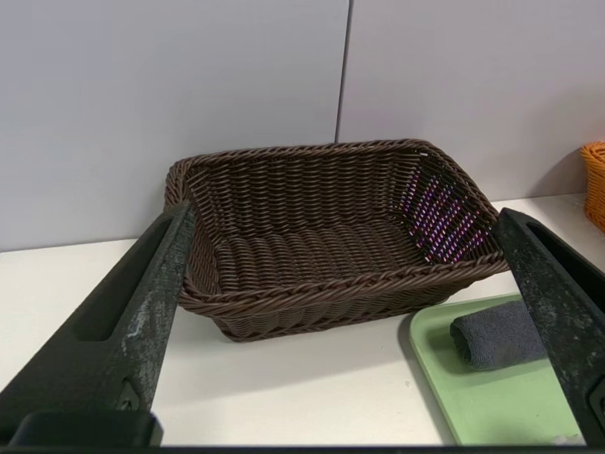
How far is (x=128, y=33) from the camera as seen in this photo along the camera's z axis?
340 millimetres

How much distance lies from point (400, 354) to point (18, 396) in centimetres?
34.9

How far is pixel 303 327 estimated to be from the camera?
376 millimetres

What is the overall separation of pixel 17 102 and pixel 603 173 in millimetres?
638

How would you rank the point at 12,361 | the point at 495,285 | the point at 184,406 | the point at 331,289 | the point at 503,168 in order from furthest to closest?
the point at 503,168 > the point at 495,285 > the point at 12,361 > the point at 184,406 > the point at 331,289

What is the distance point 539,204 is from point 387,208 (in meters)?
0.239

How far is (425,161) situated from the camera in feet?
1.505

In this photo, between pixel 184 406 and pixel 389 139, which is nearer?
pixel 184 406

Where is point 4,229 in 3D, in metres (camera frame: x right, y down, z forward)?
(-0.316, 0.003, 0.435)

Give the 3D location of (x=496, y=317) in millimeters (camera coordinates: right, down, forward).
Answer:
(168, 79, 346)

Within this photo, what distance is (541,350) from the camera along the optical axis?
344 millimetres

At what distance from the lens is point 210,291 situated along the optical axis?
0.377 meters

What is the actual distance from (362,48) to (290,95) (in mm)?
81

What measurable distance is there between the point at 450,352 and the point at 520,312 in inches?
2.81

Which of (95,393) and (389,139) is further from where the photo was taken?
(389,139)

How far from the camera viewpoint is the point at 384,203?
0.495m

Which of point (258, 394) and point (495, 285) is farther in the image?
point (495, 285)

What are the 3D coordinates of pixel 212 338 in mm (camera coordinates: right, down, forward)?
(-84, 104, 378)

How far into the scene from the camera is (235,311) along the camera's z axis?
0.292m

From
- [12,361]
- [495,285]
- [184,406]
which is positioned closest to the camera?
[184,406]

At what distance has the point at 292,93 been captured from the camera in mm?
403

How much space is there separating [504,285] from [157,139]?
399 mm

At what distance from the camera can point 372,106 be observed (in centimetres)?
43.0
